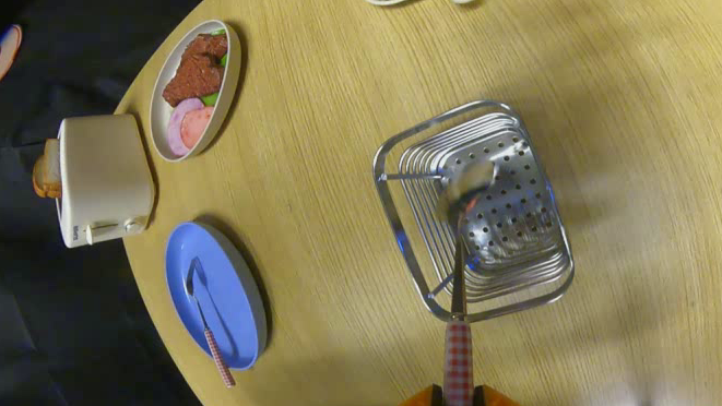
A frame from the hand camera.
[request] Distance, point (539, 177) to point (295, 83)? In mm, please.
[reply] 245 mm
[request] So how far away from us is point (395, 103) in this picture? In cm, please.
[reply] 27.7 cm
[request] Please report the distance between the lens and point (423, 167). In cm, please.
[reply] 26.3 cm
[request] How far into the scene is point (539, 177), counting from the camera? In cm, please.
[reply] 21.6 cm
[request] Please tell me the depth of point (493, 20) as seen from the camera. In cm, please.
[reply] 22.7 cm
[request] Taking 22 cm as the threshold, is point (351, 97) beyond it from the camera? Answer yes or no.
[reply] yes
